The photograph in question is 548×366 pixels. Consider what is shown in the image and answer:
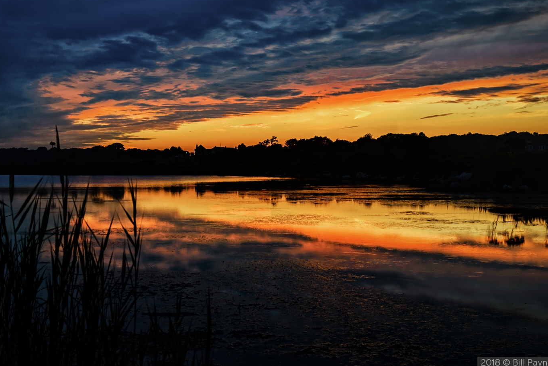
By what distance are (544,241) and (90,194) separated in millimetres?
23428

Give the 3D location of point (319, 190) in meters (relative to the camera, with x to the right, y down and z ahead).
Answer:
(3.33, 0.54, 30.98)

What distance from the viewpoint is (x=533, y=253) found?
865cm

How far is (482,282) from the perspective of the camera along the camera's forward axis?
668 cm

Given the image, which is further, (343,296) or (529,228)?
(529,228)

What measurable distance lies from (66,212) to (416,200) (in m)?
19.6

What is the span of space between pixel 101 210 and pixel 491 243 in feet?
45.1

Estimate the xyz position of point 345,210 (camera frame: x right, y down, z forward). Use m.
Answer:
(2.81, 1.07, 16.86)

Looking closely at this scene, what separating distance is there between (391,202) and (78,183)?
36653mm

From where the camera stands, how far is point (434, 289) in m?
6.32

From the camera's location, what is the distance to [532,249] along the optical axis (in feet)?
29.8

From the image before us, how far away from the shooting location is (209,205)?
19.8m

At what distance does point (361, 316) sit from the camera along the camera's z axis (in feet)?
17.3

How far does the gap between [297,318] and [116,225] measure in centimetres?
918

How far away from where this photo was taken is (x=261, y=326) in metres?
4.92

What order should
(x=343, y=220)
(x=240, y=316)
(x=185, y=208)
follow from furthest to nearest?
(x=185, y=208) → (x=343, y=220) → (x=240, y=316)

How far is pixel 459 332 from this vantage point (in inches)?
186

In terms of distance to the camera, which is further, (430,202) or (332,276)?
(430,202)

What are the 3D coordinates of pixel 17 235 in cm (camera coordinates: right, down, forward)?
(-616, 126, 1028)

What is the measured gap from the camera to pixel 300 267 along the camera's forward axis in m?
7.70

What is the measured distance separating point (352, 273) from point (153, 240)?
541 centimetres

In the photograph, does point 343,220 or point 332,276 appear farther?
point 343,220

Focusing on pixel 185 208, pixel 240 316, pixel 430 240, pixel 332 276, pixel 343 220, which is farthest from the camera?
pixel 185 208
